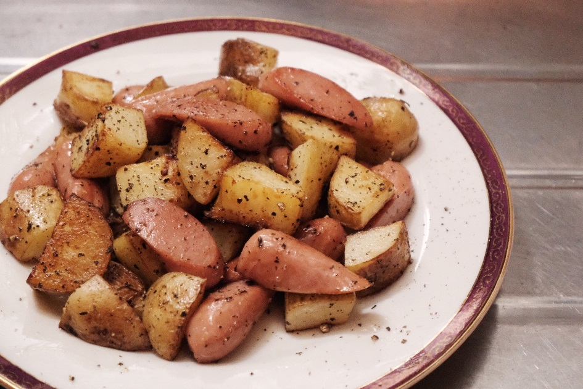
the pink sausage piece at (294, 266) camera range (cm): 37.7
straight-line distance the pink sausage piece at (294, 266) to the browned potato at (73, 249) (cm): 10.5
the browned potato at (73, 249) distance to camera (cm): 38.6
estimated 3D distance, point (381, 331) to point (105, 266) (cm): 13.3
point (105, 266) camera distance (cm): 38.9
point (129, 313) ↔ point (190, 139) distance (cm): 9.3
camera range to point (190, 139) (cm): 40.9
